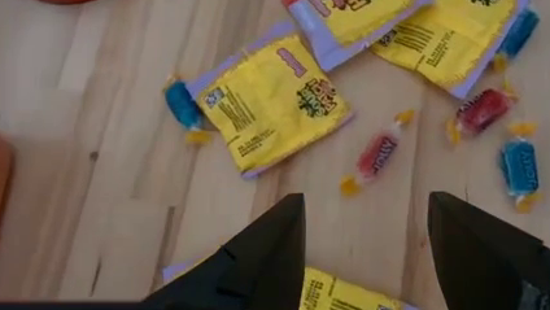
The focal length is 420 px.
the point at [532, 215] camera distance: 0.22 meters
nearer item, the point at [110, 38] vs the point at [330, 262]: The point at [330, 262]
the point at [311, 208] range from camera: 0.25 meters
depth at the point at [192, 235]: 0.27 meters
lens-to-point at [500, 51] distance: 0.23 meters
camera range to the point at [380, 190]: 0.24 meters
distance from the point at [110, 38] to the point at [380, 190]: 0.22 meters
